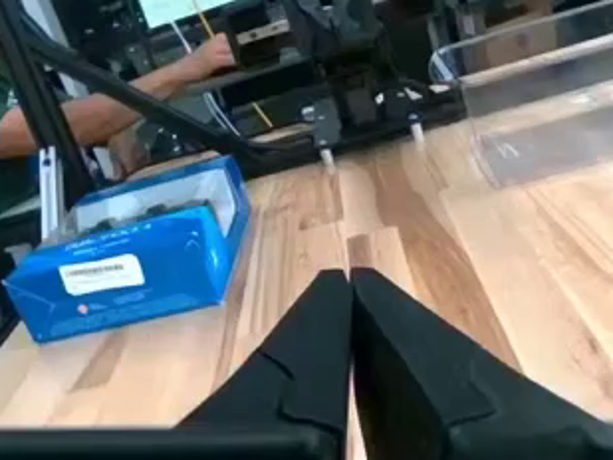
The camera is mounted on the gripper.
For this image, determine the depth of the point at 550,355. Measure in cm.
about 35.7 centimeters
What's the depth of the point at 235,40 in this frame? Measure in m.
about 0.659 meters
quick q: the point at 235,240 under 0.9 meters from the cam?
yes
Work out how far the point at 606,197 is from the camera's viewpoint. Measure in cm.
about 48.6 centimeters
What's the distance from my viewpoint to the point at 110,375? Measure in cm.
about 46.5 centimeters
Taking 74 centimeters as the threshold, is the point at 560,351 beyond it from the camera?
no
